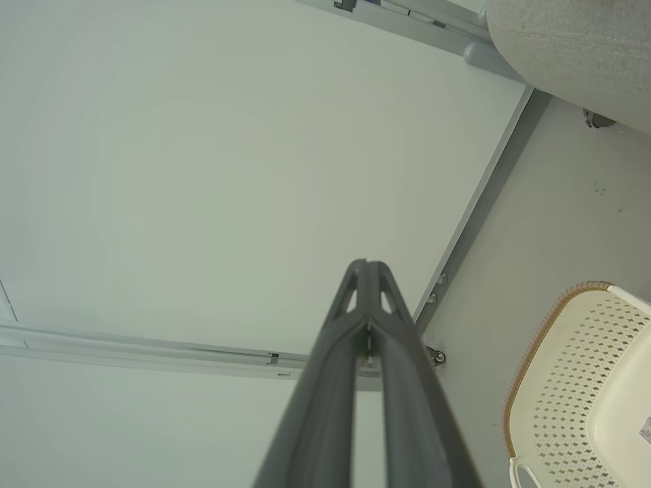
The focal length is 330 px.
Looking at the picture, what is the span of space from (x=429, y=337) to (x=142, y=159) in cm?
93.2

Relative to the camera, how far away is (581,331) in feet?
1.373

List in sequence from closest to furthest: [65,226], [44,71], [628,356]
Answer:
[628,356] < [44,71] < [65,226]

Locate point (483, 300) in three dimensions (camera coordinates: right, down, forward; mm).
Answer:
(399, 144, 811)

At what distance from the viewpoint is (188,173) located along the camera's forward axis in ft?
2.534

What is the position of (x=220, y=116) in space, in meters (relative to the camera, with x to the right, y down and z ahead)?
(-0.214, -0.263, 0.704)

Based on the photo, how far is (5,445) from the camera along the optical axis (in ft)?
2.519

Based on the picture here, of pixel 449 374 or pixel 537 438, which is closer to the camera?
pixel 537 438

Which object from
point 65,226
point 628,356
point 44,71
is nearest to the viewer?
point 628,356

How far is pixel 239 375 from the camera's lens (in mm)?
998

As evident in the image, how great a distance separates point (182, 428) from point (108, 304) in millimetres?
408

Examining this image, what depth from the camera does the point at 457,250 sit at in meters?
0.971

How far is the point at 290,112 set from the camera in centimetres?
70.0

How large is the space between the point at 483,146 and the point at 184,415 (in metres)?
0.994

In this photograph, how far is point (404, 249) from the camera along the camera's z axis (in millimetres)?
894

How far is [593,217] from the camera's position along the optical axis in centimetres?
53.5

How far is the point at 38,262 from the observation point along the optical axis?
2.963 feet

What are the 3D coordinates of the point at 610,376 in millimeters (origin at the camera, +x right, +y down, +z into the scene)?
(407, 191, 431)

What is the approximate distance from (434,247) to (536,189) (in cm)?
29.1

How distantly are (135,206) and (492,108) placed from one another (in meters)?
0.840

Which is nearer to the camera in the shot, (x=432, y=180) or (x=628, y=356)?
(x=628, y=356)

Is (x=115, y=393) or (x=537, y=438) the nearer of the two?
(x=537, y=438)

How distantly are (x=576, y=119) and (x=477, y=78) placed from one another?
8.28 inches
